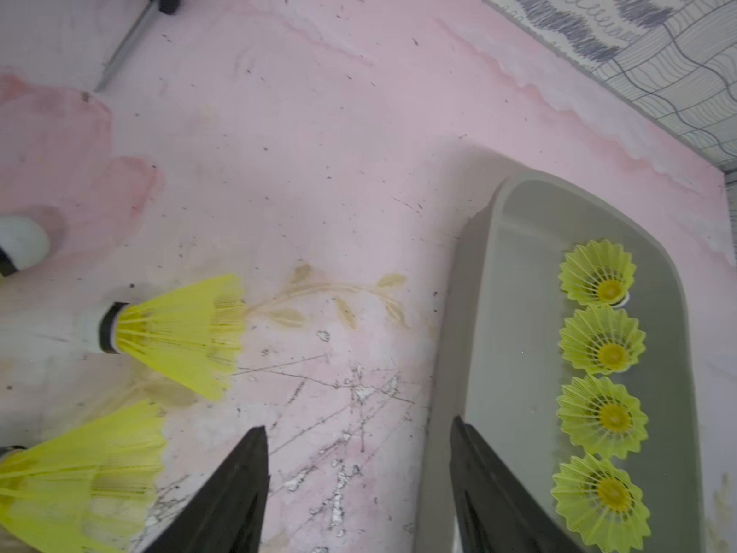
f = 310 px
Distance of point (669, 319) from camera < 19 centimetres? Write 1 for yes and 0 for no. Answer: 0
I'm trying to figure out if point (452, 288) or point (14, 465) is closer to the camera. Which? Answer: point (14, 465)
How far into the scene is point (343, 271), counting from the camera? Answer: 23.8 centimetres
